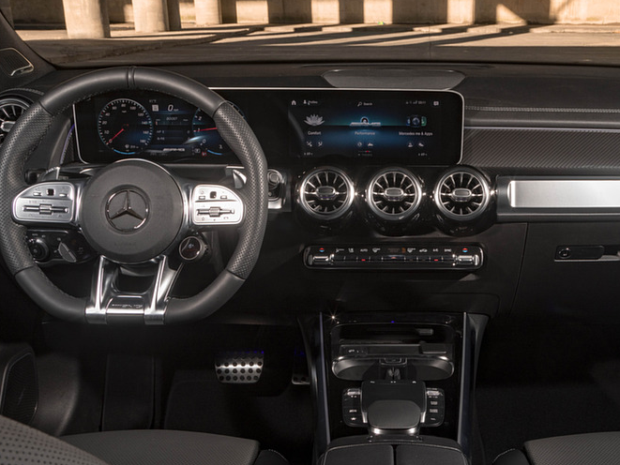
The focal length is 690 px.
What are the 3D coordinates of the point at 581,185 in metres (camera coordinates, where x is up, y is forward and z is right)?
(0.15, 2.10, 0.84)

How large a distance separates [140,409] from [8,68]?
135 cm

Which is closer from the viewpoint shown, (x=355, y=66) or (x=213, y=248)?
(x=213, y=248)

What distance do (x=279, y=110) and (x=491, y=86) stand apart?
73cm

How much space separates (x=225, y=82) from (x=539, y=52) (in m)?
1.20

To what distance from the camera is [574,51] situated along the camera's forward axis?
103 inches

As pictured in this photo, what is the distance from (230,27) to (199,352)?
55.1 inches

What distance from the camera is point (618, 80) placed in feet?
7.64

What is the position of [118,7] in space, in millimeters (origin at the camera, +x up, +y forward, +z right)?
(935, 3012, -788)

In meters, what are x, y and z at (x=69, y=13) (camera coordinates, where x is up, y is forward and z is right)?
(0.87, 2.90, -0.95)

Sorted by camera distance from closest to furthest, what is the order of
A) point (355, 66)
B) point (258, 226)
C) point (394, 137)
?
point (258, 226) → point (394, 137) → point (355, 66)

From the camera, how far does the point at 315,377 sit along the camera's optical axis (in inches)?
92.6

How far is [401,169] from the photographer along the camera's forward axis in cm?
208

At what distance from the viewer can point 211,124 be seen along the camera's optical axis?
2.10 m

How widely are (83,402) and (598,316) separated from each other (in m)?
1.98

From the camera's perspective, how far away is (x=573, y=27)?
3.04 metres

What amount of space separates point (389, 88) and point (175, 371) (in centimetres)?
152

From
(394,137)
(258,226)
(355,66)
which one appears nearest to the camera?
(258,226)

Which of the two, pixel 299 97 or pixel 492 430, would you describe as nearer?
pixel 299 97

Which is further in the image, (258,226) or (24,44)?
(24,44)

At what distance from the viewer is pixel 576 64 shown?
8.29ft

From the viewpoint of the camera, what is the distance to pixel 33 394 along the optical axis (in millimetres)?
2656

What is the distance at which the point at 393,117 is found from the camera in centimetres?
211
